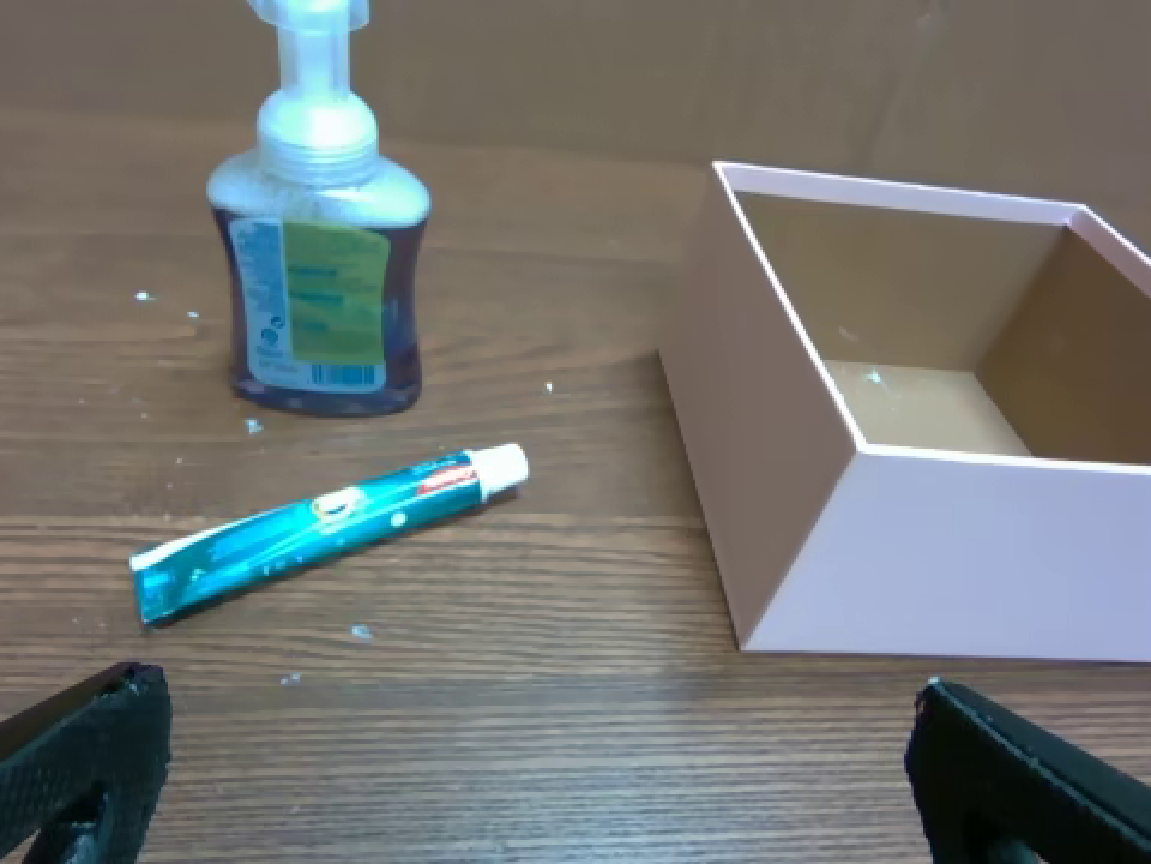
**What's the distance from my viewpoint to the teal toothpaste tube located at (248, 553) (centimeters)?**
Looks like 26.9 cm.

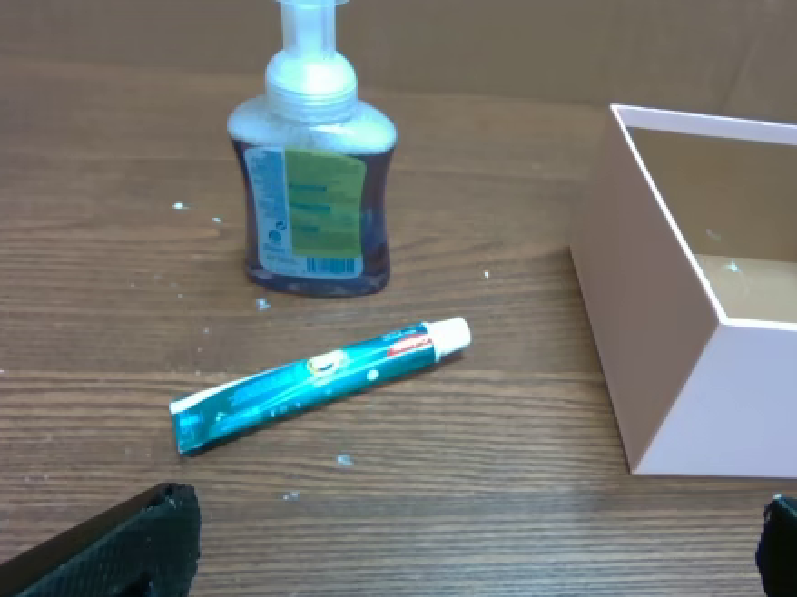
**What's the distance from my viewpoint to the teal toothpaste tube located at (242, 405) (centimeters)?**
Looks like 26.6 cm.

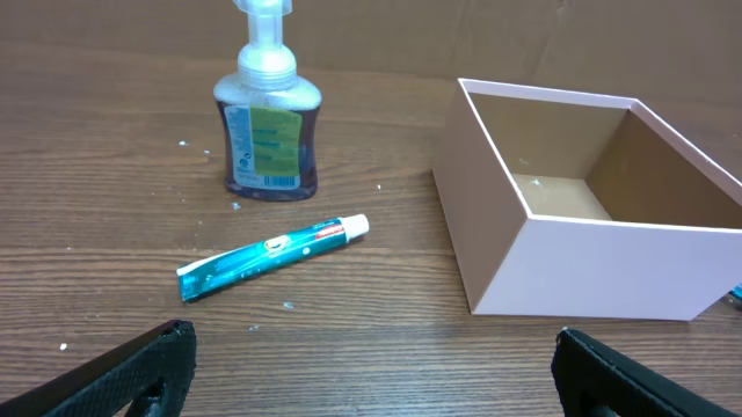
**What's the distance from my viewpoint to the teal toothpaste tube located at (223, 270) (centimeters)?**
Looks like 26.6 cm.

